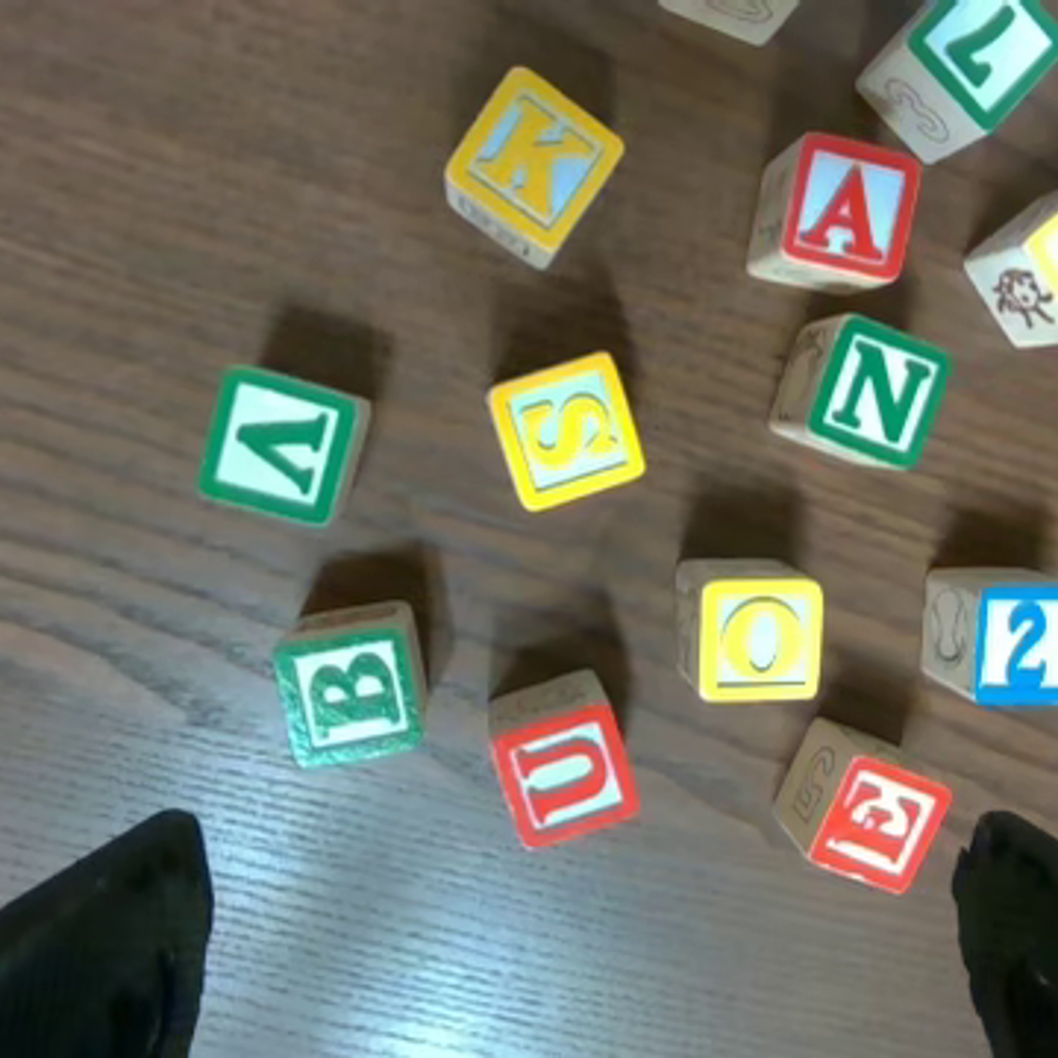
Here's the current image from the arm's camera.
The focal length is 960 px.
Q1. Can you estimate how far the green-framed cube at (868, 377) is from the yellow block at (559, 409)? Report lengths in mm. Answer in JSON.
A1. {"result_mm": 73}

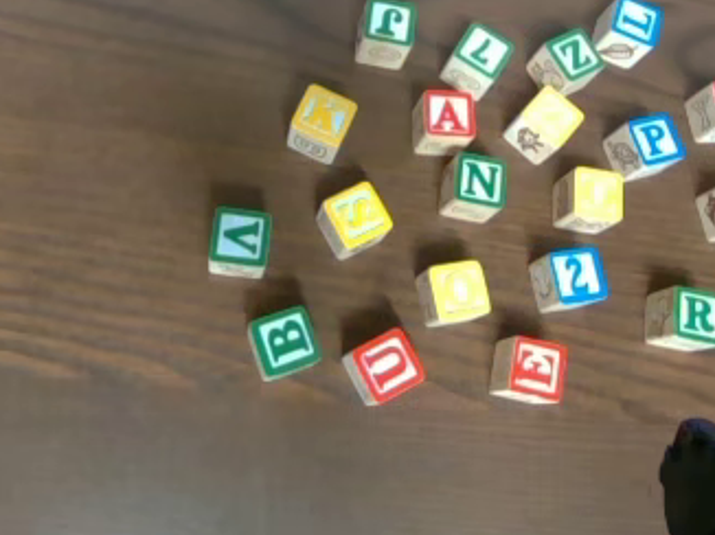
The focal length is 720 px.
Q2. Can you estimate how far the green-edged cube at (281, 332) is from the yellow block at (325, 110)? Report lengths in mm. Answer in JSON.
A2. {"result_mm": 127}

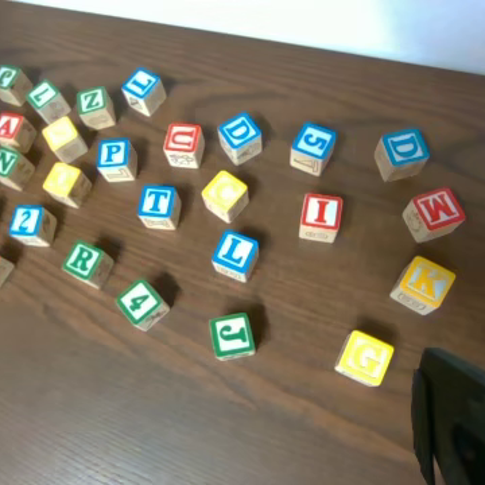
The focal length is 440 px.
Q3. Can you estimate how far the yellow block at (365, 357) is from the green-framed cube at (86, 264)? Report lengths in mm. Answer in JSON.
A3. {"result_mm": 234}

